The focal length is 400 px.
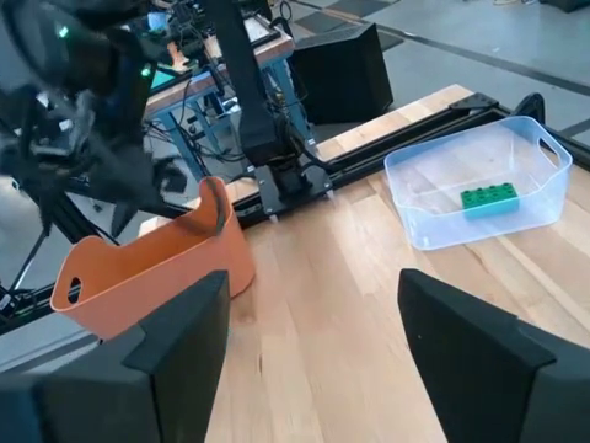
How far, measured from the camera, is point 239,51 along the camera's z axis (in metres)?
0.550

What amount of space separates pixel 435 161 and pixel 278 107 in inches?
10.16

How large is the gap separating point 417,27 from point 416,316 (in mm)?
4256

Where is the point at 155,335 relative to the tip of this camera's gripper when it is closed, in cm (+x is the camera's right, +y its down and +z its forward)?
(-3.1, 0.2, -4.2)

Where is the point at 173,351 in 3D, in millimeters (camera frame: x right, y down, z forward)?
(-20, 21, 64)

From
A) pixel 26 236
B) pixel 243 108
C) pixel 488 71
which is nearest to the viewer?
pixel 243 108

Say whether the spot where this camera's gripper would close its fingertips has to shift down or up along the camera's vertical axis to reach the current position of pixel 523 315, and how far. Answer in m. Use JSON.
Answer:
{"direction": "down", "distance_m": 0.077}

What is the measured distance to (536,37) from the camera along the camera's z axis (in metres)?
2.744

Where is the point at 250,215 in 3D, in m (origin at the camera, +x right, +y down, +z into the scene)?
(-0.078, -0.010, 0.690)

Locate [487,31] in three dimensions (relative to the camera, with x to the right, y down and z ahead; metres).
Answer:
(1.506, -1.488, 3.125)

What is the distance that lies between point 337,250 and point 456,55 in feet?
9.614

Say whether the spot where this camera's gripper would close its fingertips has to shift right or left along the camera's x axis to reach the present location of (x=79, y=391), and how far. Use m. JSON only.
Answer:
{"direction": "left", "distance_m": 0.029}

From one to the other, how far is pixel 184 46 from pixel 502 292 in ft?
5.037

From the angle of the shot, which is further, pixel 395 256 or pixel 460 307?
pixel 395 256

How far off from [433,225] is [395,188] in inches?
3.28

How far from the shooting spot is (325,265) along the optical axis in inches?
22.08

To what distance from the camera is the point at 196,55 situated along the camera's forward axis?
1641 millimetres

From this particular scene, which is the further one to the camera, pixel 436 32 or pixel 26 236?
pixel 436 32

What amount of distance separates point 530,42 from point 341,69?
1.384 metres

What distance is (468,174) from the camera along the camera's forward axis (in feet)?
1.970

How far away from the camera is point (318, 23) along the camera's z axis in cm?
465.5

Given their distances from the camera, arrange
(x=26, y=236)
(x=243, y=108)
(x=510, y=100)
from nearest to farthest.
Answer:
(x=243, y=108)
(x=510, y=100)
(x=26, y=236)

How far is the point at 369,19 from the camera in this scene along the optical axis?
443.2cm

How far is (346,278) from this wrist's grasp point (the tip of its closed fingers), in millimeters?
425

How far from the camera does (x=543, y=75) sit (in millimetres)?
2334

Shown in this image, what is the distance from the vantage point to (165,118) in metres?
1.779

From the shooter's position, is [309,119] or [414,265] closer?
[414,265]
